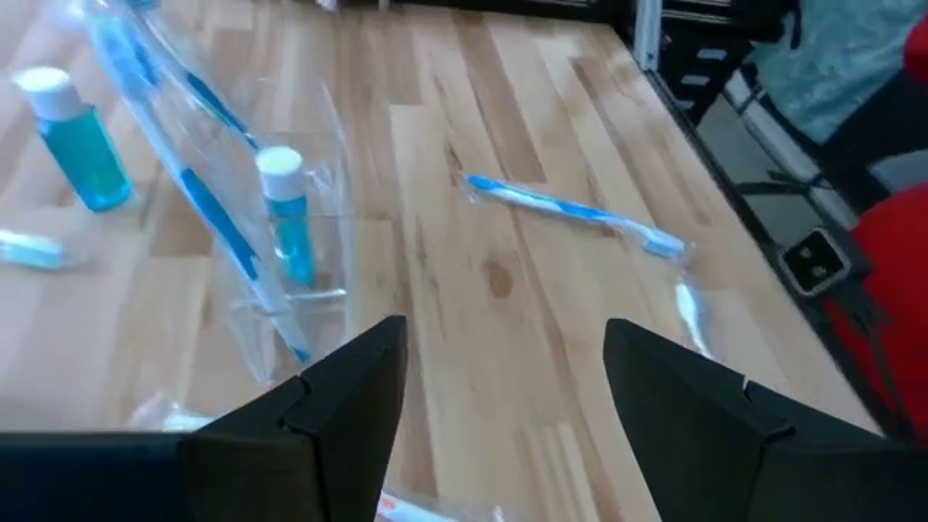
Q1. Suppose the lens faces south horizontally: is the small blue bottle at pixel x=73, y=132 more to the west or east of the image centre?
A1. East.

Q2. After applying np.flipud to the image, which would appear lower, the small blue bottle at pixel x=73, y=132 or the toothbrush at pixel x=661, y=244?
A2. The small blue bottle.

Q3. In image pixel coordinates, with x growing rightward, does the small blue bottle at pixel x=73, y=132 have a smaller x value than the toothbrush at pixel x=661, y=244?
A3. Yes.

Q4. A card covers exactly one half of the image, right or left. Which half must it be if the toothbrush at pixel x=661, y=244 is hidden?
A4. Right.

